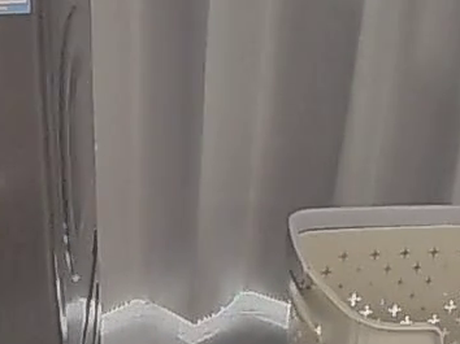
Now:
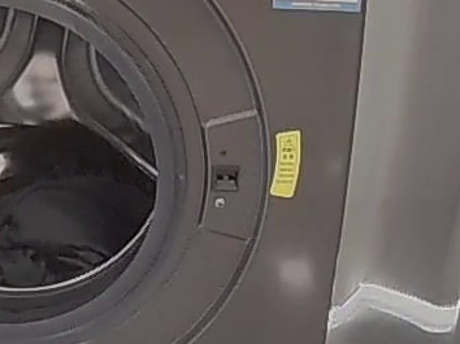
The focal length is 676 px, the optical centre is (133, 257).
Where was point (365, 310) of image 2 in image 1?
[243, 320]
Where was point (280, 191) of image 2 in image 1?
out of view
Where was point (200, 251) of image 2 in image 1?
out of view
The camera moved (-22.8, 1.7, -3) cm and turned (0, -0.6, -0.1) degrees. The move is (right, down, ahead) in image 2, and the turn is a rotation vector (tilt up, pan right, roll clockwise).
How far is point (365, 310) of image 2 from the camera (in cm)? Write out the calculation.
Match in image 1: (243, 320)
Lens distortion: too large to triangulate
Estimated depth ≈ 122.4 cm
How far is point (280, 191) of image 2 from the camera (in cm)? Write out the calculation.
Match in image 1: out of view, so can't triangulate
Estimated depth ≈ 52.7 cm
